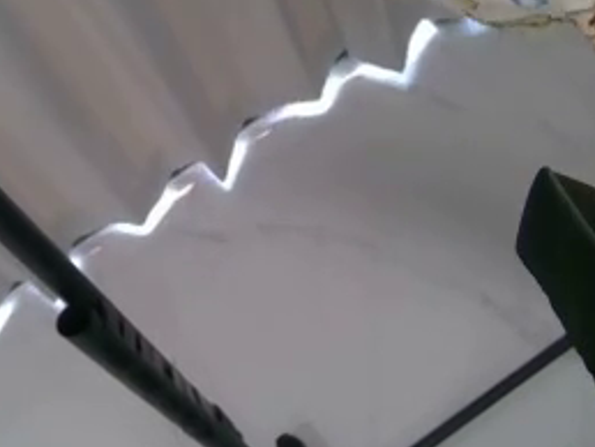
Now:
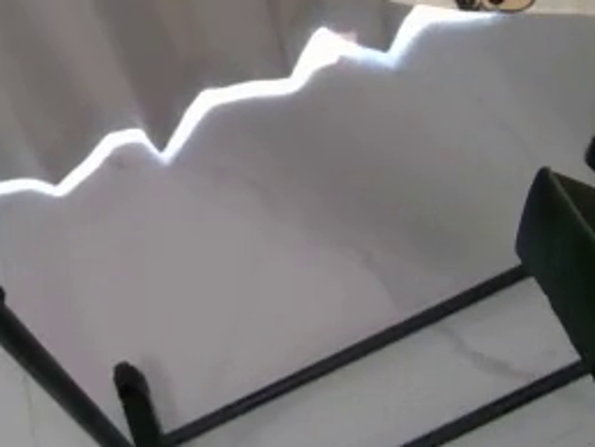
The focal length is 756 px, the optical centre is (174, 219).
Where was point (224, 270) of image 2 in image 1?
[351, 325]
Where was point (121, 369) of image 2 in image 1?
[283, 442]
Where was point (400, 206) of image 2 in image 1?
[503, 239]
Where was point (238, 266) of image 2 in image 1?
[363, 319]
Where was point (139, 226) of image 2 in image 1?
[256, 292]
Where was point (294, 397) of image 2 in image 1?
[451, 441]
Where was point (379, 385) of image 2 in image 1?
[528, 419]
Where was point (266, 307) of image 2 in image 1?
[400, 356]
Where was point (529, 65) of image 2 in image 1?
[594, 82]
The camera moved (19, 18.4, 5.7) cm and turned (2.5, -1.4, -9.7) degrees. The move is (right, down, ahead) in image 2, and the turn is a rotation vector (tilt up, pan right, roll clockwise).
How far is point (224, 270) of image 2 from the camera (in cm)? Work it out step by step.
Match in image 1: (351, 325)
Lens distortion: small
Without the rotation = (351, 325) rotated by (-2.5, 1.4, 9.7) degrees = (348, 390)
Shift in x = 348 - 224 = 124 px
Pixels from centre = 348 - 174 = 174 px
Depth = (focal length × move right - pixels from centre × move ahead) / shift = (756 × 19 - 174 × 5.7) / 124 = (14364 - 991.8) / 124 = 13372.2 / 124 = 107.8 cm
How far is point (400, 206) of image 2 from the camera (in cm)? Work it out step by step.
Match in image 1: (503, 239)
Lens distortion: small
Without the rotation = (503, 239) rotated by (-2.5, 1.4, 9.7) degrees = (515, 330)
Shift in y = 330 - 206 = 124 px
Pixels from centre = 330 - 219 = 111 px
Depth = (focal length × move down - pixels from centre × move ahead) / shift = (756 × 18.4 - 111 × 5.7) / 124 = (13910.4 - 632.7) / 124 = 13277.7 / 124 = 107.1 cm
